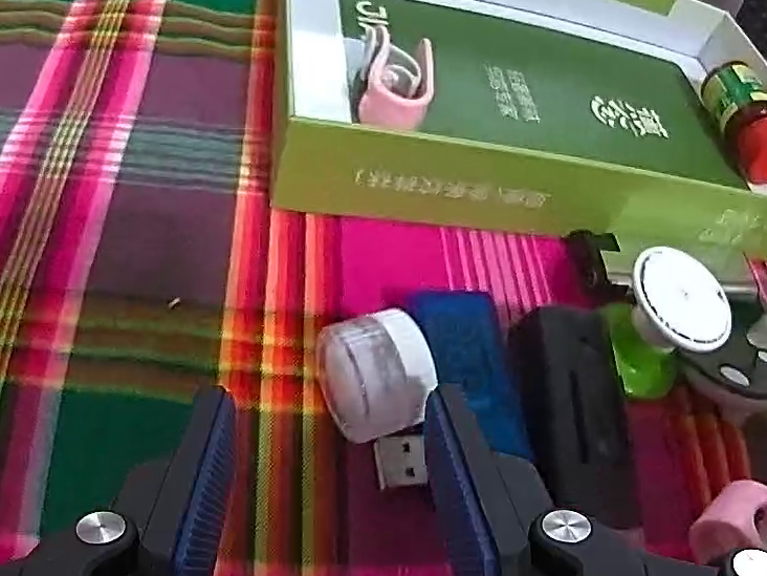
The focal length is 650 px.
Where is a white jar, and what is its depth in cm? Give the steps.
Position in the image: (375, 375)
Edge pixels: (359, 316), (394, 433)
Size in the image = sqrt((394 - 359)**2 + (433 - 316)**2) = 122 px
Real size ~ 2.6 cm
Distance = focal length * real size / size in the image = 650 * 2.6 / 122 = 13.9 cm
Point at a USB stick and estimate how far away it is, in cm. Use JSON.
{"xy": [401, 464], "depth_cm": 13.6}
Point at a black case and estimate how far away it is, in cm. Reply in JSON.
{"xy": [574, 417], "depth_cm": 13.9}
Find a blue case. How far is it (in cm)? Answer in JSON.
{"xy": [469, 354], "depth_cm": 15.0}
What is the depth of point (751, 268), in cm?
21.3
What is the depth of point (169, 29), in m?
0.229
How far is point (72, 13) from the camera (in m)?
0.230
